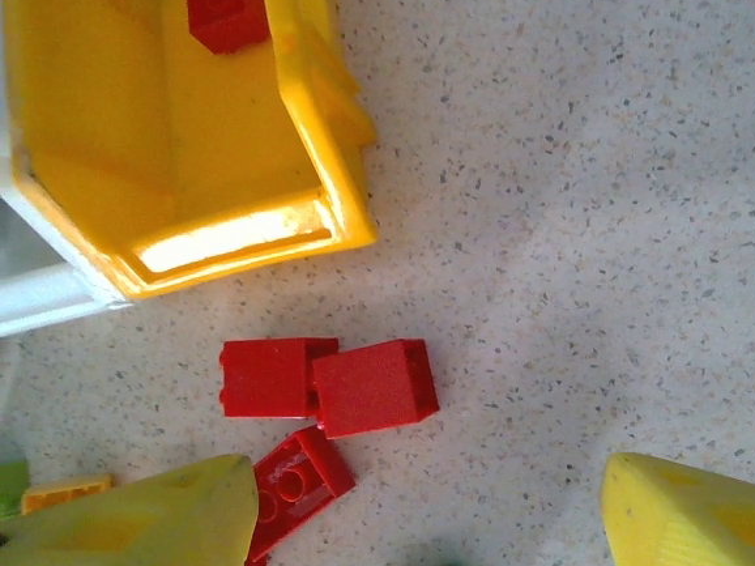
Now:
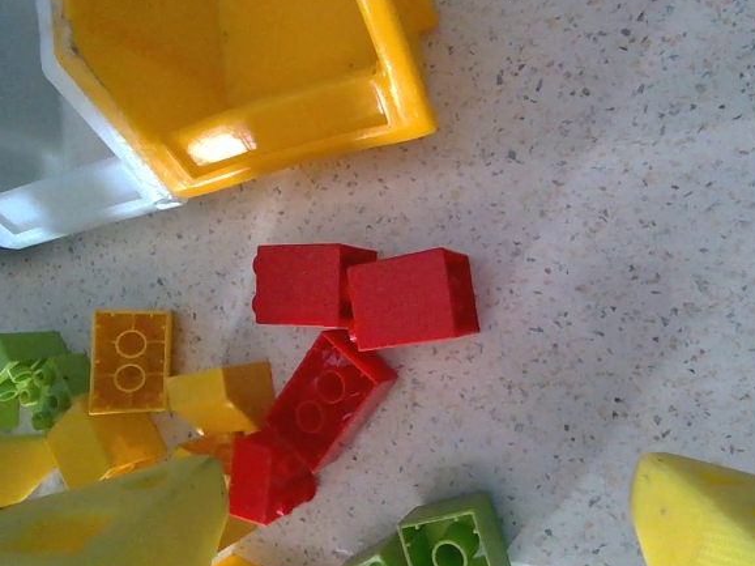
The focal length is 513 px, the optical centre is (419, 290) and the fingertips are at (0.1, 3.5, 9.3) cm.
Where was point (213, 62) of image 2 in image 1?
[163, 169]
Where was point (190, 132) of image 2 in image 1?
[143, 243]
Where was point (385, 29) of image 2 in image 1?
[326, 156]
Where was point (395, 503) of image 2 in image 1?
out of view
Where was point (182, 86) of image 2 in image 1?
[133, 197]
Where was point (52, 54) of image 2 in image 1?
[10, 179]
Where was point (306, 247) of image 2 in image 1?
[270, 342]
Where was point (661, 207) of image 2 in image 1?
[592, 289]
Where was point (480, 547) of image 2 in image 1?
out of view
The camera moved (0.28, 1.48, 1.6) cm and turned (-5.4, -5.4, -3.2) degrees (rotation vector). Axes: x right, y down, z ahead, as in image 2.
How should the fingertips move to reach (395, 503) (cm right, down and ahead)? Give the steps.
In image 1: out of view, so can't triangulate
Depth ≈ 21.4 cm
Right of the camera = (x - centre x) × depth / focal length = (395 - 419) × 21.4 / 513 = -1.0 cm
Down from the camera = (y - centre y) × depth / focal length = (503 - 290) × 21.4 / 513 = 8.9 cm
From the fingertips = (right, down, depth) - fingertips = (-1.0, 8.9, 21.4) - (0.1, 3.5, 9.3) = (-1.1, 5.4, 12.1) cm
Between the fingers? no
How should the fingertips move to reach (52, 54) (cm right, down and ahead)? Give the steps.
In image 1: (10, 179)
Lens distortion: small
Corrected for the turn = (10, 179) rotated by (5.4, 5.4, 3.2) degrees = (82, 116)
Shift in y = 116 - 54 = 62 px
Pixels from centre = 116 - 290 = -174 px
Depth = (focal length × move down - pixels from centre × move ahead) / shift = (513 × 1.48 - (-174) × 1.6) / 62 = (759.24 - (-278.4)) / 62 = 1037.64 / 62 = 16.7 cm
Right of the camera ≈ -12.1 cm
Down from the camera ≈ -7.8 cm
From the fingertips = (right, down, depth) - fingertips = (-12.1, -7.8, 16.7) - (0.1, 3.5, 9.3) = (-12.2, -11.3, 7.4) cm
Between the fingers? no
